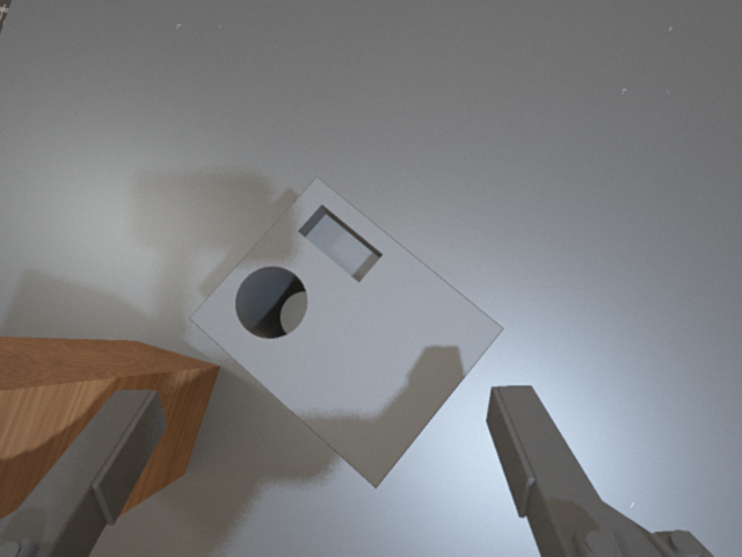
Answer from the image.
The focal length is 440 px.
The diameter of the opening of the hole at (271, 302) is 1.1 inches.
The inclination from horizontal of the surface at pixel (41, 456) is 90 deg.
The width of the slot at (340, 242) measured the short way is 0.6 inches.
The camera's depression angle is 81 deg.
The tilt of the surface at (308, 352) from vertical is 90 deg.
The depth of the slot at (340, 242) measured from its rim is 0.5 inches.
